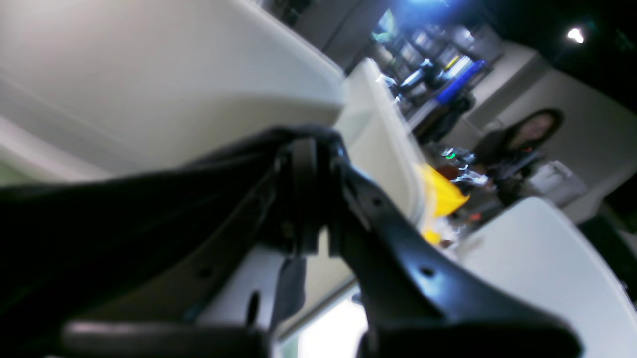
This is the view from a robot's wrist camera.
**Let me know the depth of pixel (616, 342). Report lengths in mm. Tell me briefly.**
From where the picture was taken, pixel (616, 342) is about 669 mm away.

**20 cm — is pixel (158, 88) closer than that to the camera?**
No.

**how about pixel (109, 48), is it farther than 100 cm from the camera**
No.

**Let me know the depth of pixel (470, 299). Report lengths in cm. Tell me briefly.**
Pixel (470, 299) is at a depth of 5.1 cm.

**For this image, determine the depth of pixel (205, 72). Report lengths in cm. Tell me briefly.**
The estimated depth of pixel (205, 72) from the camera is 43.8 cm.

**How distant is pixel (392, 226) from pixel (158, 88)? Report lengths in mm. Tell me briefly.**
A straight line from pixel (158, 88) to pixel (392, 226) would be 514 mm long.

